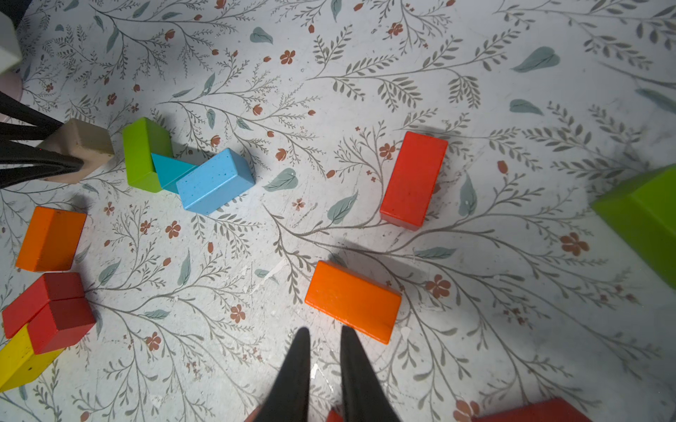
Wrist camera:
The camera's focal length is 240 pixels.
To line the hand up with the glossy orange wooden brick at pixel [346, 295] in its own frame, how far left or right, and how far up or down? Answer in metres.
0.01 m right; 0.03 m down.

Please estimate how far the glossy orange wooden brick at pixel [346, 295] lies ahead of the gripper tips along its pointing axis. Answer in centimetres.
Approx. 5 cm.

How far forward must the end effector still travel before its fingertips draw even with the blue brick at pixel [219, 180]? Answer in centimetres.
Approx. 13 cm.

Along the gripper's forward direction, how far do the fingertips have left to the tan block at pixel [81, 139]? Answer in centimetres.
Approx. 15 cm.

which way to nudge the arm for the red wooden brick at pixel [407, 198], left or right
Right.

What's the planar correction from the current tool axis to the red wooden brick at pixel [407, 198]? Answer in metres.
0.05 m right; 0.02 m up.

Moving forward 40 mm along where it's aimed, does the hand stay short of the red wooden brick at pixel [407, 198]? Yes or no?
Yes.

